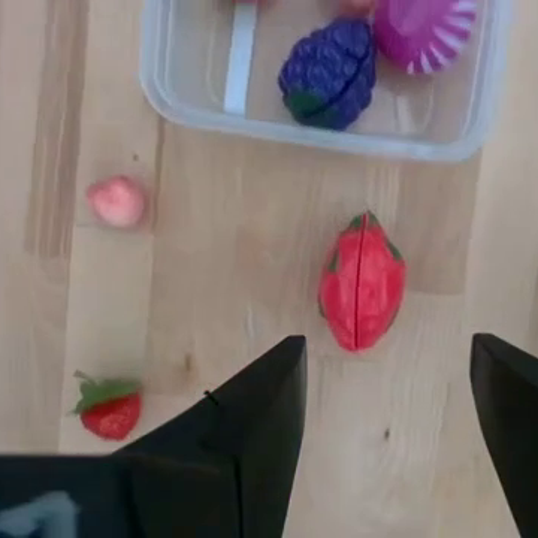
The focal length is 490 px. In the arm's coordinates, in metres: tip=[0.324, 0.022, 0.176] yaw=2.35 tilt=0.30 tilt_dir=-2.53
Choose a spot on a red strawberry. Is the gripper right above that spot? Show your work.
Red strawberry: at (363, 271)
Where the gripper would land: (349, 290)
Offset right in the image: about 0.008 m
Offset up in the image: about 0.009 m
Image right, in the arm's axes = (cos(yaw), sin(yaw)) = (cos(2.35), sin(2.35)) = (-0.703, 0.711)
Image up, in the arm's axes = (-sin(yaw), cos(yaw)) = (-0.711, -0.703)
Move = offset right * image right + offset up * image up = 0.008 * (-0.703, 0.711) + 0.009 * (-0.711, -0.703) = (-0.012, -0.001) m
Goal = tip + move = (0.324, 0.022) + (-0.012, -0.001) = (0.312, 0.021) m
Distance to move = sqrt((-0.012)^2 + (-0.001)^2) = 0.012 m
Lined up (within 0.02 m)? 0.012 < 0.02, so yes
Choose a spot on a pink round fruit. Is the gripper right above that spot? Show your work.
Pink round fruit: at (420, 27)
Where the gripper would land: (349, 290)
Offset right in the image: about 0.035 m
Offset up in the image: about 0.131 m
Image right, in the arm's axes = (cos(yaw), sin(yaw)) = (cos(2.35), sin(2.35)) = (-0.703, 0.711)
Image up, in the arm's axes = (-sin(yaw), cos(yaw)) = (-0.711, -0.703)
Move = offset right * image right + offset up * image up = 0.035 * (-0.703, 0.711) + 0.131 * (-0.711, -0.703) = (-0.118, -0.067) m
Goal = tip + move = (0.324, 0.022) + (-0.118, -0.067) = (0.206, -0.045) m
Distance to move = sqrt((-0.118)^2 + (-0.067)^2) = 0.136 m
Lined up (within 0.02 m)? 0.136 >= 0.02, so no
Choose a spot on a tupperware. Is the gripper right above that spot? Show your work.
Tupperware: at (217, 42)
Where the gripper would land: (349, 290)
Offset right in the image: about -0.073 m
Offset up in the image: about 0.138 m
Image right, in the arm's axes = (cos(yaw), sin(yaw)) = (cos(2.35), sin(2.35)) = (-0.703, 0.711)
Image up, in the arm's axes = (-sin(yaw), cos(yaw)) = (-0.711, -0.703)
Move = offset right * image right + offset up * image up = -0.073 * (-0.703, 0.711) + 0.138 * (-0.711, -0.703) = (-0.047, -0.149) m
Goal = tip + move = (0.324, 0.022) + (-0.047, -0.149) = (0.277, -0.127) m
Distance to move = sqrt((-0.047)^2 + (-0.149)^2) = 0.156 m
Lined up (within 0.02 m)? 0.156 >= 0.02, so no
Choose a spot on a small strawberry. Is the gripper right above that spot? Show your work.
Small strawberry: at (108, 405)
Where the gripper would land: (349, 290)
Offset right in the image: about -0.131 m
Offset up in the image: about -0.064 m
Image right, in the arm's axes = (cos(yaw), sin(yaw)) = (cos(2.35), sin(2.35)) = (-0.703, 0.711)
Image up, in the arm's axes = (-sin(yaw), cos(yaw)) = (-0.711, -0.703)
Move = offset right * image right + offset up * image up = -0.131 * (-0.703, 0.711) + (-0.064) * (-0.711, -0.703) = (0.138, -0.048) m
Goal = tip + move = (0.324, 0.022) + (0.138, -0.048) = (0.462, -0.026) m
Distance to move = sqrt(0.138^2 + (-0.048)^2) = 0.146 m
Lined up (within 0.02 m)? 0.146 >= 0.02, so no
